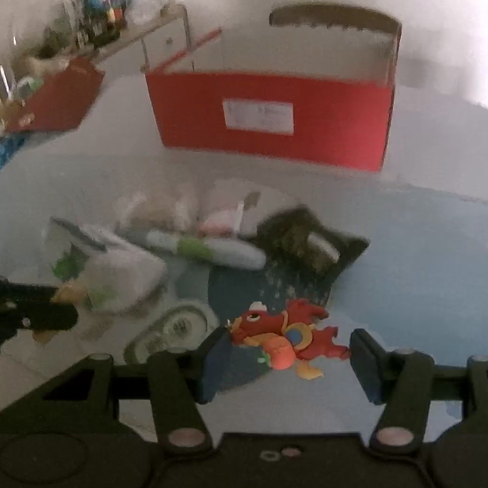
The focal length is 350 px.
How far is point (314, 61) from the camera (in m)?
0.486
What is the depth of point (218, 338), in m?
0.121
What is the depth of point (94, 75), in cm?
59.5
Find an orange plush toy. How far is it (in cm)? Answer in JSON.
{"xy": [288, 336], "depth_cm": 14.2}
